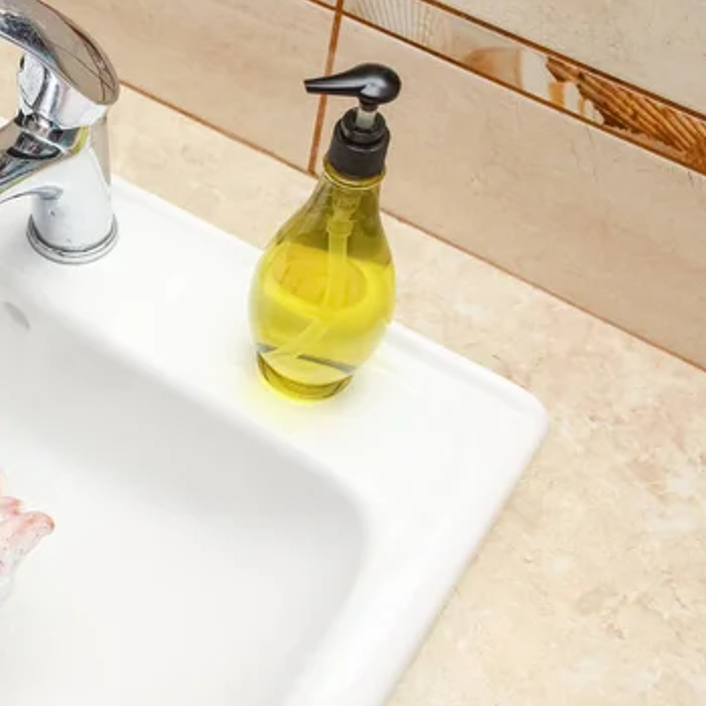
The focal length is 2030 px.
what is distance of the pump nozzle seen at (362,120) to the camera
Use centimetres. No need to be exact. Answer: 93
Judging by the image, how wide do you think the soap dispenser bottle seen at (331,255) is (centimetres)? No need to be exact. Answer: 6
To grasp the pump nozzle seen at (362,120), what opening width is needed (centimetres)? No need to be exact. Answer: 5
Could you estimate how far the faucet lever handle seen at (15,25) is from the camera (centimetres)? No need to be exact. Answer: 97
